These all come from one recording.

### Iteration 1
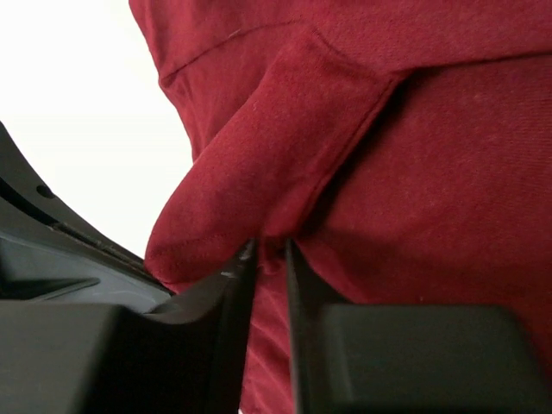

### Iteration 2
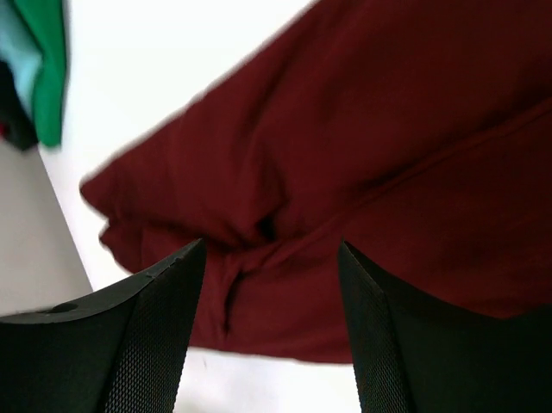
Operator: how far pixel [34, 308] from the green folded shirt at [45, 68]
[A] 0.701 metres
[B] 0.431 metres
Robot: [B]
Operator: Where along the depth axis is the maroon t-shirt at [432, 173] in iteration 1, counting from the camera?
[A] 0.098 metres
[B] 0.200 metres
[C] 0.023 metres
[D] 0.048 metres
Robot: [A]
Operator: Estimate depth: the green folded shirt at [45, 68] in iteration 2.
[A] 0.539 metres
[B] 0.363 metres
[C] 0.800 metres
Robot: [B]
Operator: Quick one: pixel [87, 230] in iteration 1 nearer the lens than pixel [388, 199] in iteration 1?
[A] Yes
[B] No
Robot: [B]
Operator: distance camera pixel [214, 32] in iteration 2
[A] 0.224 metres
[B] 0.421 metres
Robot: [A]
